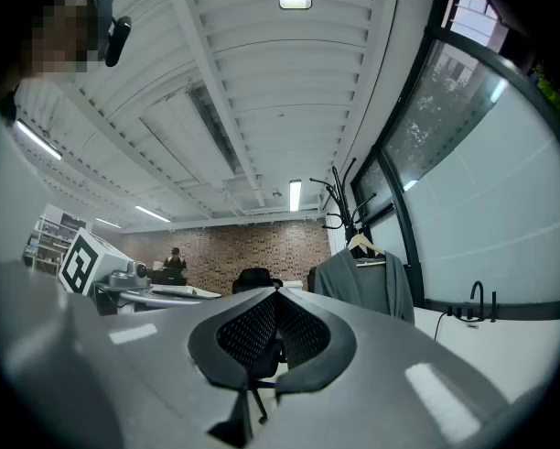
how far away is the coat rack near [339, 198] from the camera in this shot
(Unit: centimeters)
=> 74.6
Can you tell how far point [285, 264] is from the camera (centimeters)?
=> 347.6
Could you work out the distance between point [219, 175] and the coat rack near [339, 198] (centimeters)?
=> 191.1
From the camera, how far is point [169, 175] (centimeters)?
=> 226.2
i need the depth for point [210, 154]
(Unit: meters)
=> 1.588
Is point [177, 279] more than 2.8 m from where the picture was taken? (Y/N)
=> N
